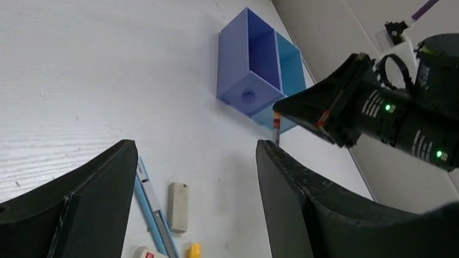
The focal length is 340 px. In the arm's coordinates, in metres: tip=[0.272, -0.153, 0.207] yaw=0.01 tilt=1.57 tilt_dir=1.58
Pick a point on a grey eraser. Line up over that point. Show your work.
Grey eraser: at (178, 191)
Going straight down, the gripper lands at: (44, 252)
Gap right in the picture ≈ 0.119 m
Gap up in the picture ≈ 0.085 m
Picture right, in the arm's axes = (cos(yaw), sin(yaw)) = (cos(0.01), sin(0.01)) = (1.000, 0.010)
Picture up, in the arm's axes = (-sin(yaw), cos(yaw)) = (-0.010, 1.000)
Move = gap right * picture right + gap up * picture up = 0.119 * (1.000, 0.010) + 0.085 * (-0.010, 1.000) = (0.118, 0.086) m
Goal = tip + move = (0.272, -0.153) + (0.118, 0.086) = (0.390, -0.067) m
Distance to move = sqrt(0.118^2 + 0.086^2) = 0.146 m
Lined up before the move (within 0.02 m)? 0.146 >= 0.02, so no
